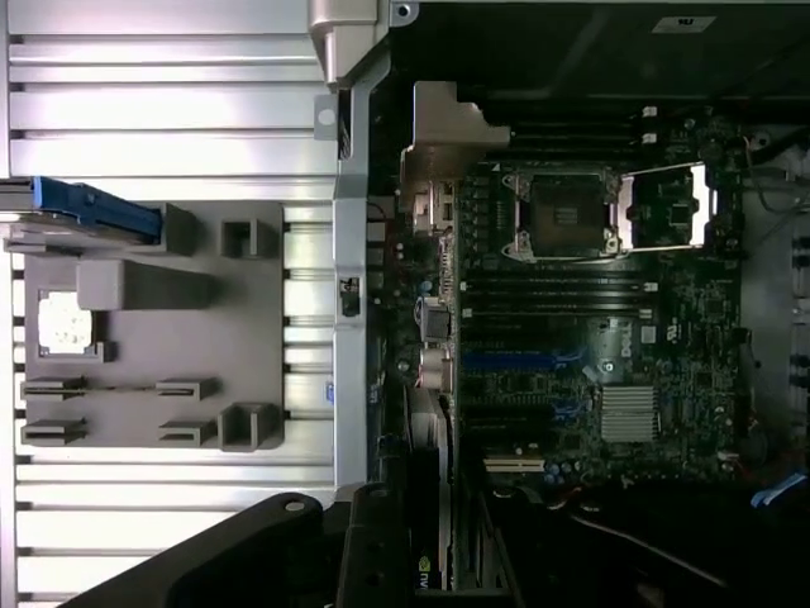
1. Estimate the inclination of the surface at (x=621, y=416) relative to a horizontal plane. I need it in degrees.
2
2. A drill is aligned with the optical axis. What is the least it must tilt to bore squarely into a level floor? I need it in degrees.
1
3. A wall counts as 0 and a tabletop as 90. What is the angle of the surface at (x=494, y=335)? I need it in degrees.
89
